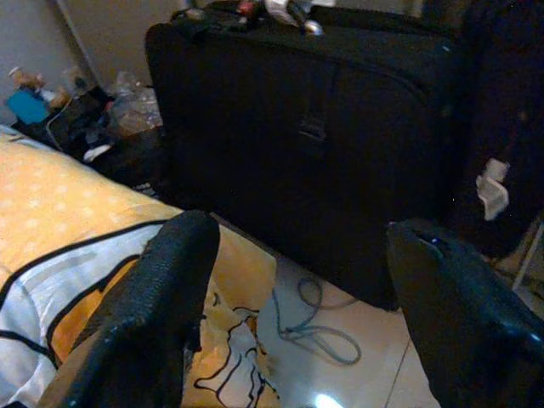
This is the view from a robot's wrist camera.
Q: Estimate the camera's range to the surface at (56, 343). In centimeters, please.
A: 27.6cm
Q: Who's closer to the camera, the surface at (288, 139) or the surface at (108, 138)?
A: the surface at (288, 139)
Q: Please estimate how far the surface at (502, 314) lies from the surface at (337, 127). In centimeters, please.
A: 52.0cm
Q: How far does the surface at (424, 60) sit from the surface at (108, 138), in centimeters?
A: 92.7cm
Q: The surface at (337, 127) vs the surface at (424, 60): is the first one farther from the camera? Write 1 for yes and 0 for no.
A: 1
